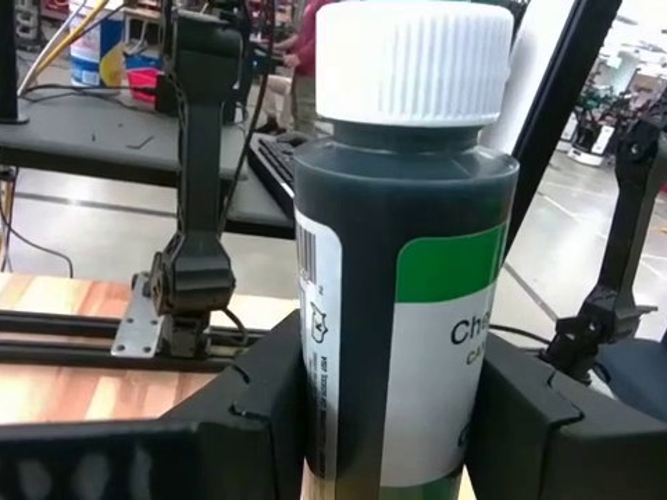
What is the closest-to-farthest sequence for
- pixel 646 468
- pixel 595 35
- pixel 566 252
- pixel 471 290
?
pixel 646 468, pixel 471 290, pixel 595 35, pixel 566 252

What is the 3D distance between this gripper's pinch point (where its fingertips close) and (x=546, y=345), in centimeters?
78.0

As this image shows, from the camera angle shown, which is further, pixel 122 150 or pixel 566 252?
pixel 566 252

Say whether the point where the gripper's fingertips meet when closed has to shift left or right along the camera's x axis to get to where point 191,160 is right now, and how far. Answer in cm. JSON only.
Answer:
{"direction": "left", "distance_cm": 16.3}

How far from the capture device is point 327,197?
0.06 meters

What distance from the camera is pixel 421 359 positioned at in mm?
67

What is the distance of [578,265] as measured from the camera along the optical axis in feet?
11.10

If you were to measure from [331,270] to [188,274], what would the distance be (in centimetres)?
46.3

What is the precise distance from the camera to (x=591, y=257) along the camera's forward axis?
3.60 m

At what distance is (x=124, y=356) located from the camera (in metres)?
0.55

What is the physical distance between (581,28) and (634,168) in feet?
0.81

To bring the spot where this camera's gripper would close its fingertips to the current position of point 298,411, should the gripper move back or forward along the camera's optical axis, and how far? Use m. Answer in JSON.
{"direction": "back", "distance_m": 0.033}

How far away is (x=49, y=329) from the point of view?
0.57 metres

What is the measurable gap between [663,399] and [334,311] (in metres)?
1.90

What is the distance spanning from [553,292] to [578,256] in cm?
88.6

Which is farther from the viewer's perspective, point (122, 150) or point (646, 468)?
point (122, 150)

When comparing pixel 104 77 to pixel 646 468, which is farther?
pixel 104 77

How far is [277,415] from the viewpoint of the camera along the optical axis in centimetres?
6.3

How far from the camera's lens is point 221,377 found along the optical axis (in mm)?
71

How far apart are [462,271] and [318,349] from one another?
0.03 meters

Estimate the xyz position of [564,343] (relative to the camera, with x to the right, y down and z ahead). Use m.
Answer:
(0.373, 0.151, 0.713)

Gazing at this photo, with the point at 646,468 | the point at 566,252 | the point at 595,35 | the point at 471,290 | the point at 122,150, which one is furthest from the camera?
the point at 566,252

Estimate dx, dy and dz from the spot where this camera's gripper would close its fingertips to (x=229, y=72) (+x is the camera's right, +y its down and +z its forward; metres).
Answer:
(-0.120, -0.205, 0.362)

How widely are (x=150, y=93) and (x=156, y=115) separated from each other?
9.3 centimetres

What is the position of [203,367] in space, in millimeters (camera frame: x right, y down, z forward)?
(-166, 150, 576)

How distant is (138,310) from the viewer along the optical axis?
2.017 feet

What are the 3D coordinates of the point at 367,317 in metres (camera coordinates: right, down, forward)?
(0.005, 0.010, 0.065)
